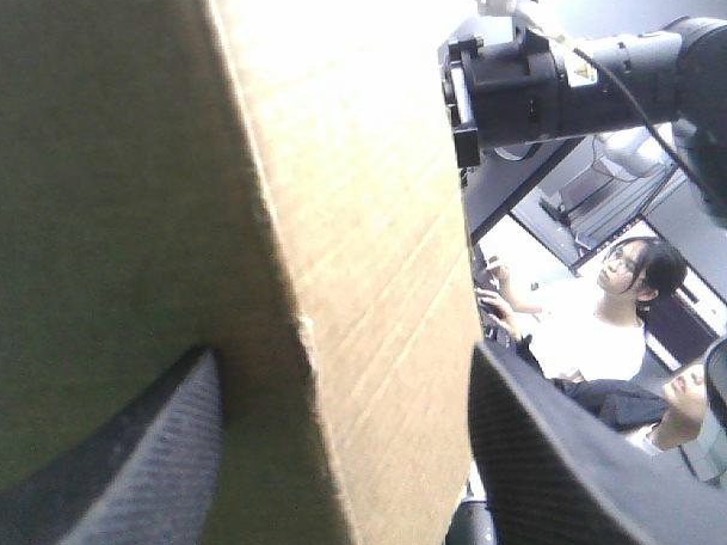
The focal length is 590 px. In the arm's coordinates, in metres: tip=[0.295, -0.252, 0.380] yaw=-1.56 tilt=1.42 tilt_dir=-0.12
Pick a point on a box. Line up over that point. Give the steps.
Box: pixel (210, 159)
Spot straight below the gripper: (320, 411)
Gap right in the picture ≈ -0.048 m
Gap up in the picture ≈ 0.009 m
Picture right, in the arm's axes = (cos(yaw), sin(yaw)) = (cos(-1.56), sin(-1.56)) = (0.011, -1.000)
Picture up, in the arm's axes = (-sin(yaw), cos(yaw)) = (1.000, 0.011)
Move = gap right × picture right + gap up × picture up = -0.048 × (0.011, -1.000) + 0.009 × (1.000, 0.011) = (0.008, 0.048) m
New position = tip + move = (0.295, -0.252) + (0.008, 0.048) = (0.303, -0.204) m
Length of the move = √(0.008² + 0.048²) = 0.049 m
Already lined up (within 0.02 m)? 0.049 ≥ 0.02, so no
